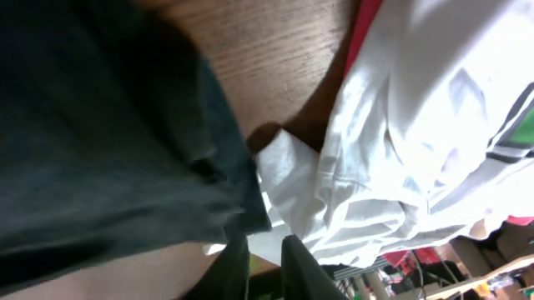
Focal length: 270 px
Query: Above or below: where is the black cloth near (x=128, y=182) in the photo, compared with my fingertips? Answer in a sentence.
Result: In the photo, the black cloth near (x=128, y=182) is above the fingertips.
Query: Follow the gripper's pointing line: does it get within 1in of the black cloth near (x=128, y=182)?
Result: no
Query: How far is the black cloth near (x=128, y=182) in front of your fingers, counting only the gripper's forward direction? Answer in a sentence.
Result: In the gripper's forward direction, the gap from the tips to the black cloth near (x=128, y=182) measures 1.0in.
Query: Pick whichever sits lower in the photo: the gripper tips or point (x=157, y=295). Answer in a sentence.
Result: Point (x=157, y=295) is lower in the photo.
